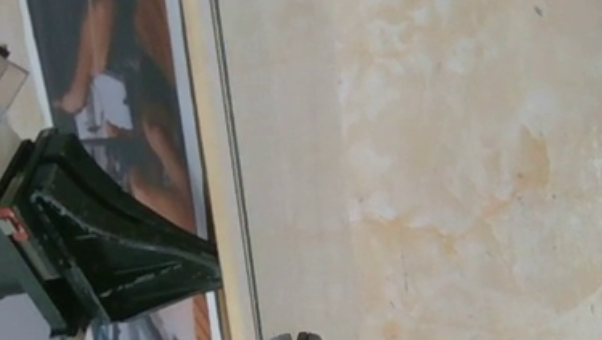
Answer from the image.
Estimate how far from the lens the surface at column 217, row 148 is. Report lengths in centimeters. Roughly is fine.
about 39 centimeters

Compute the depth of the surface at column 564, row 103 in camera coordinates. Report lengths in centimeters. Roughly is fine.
about 21 centimeters

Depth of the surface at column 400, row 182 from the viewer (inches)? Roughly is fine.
about 11 inches

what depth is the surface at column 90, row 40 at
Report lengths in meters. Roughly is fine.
about 0.51 meters

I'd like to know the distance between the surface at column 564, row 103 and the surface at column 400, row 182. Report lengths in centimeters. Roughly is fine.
about 8 centimeters

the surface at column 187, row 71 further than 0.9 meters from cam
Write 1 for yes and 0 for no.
0

